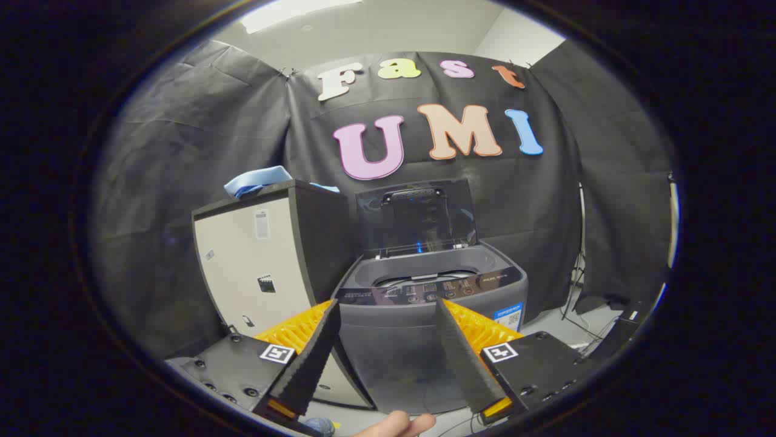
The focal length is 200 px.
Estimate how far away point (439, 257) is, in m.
0.538
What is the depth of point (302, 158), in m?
0.786
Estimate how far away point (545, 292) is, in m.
0.717
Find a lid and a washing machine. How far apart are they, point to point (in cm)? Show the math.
Lid: at (416, 216), depth ≈ 57.1 cm
Washing machine: at (424, 263), depth ≈ 54.2 cm
Difference across the image ≈ 15.2 cm
Depth difference = 57.1 - 54.2 = 2.9 cm
Distance = √(difference across the image² + depth difference²) = √(15.2² + 2.9²) = 15.5 cm
